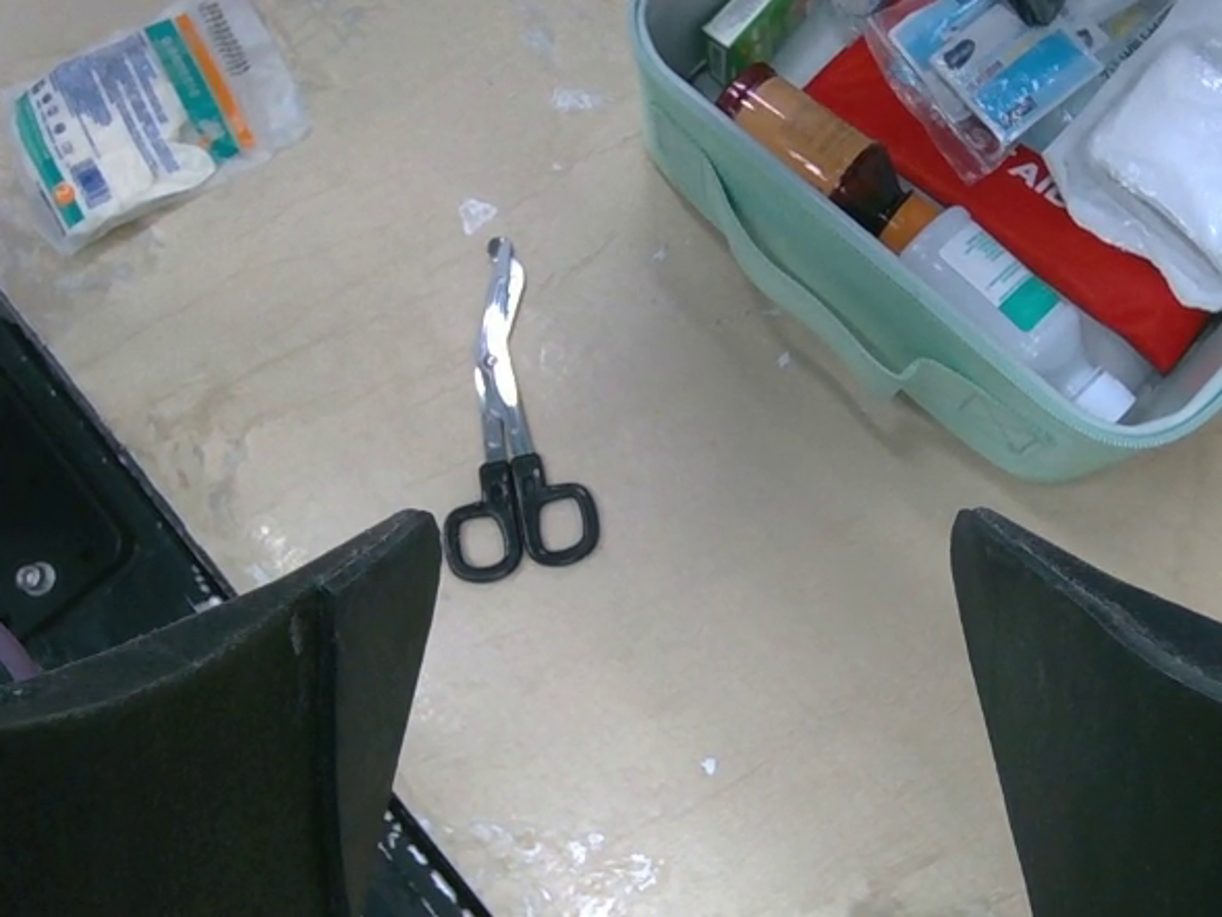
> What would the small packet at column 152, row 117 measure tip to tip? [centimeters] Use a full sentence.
Physically, the small packet at column 152, row 117 is about 12.4 centimeters in length.
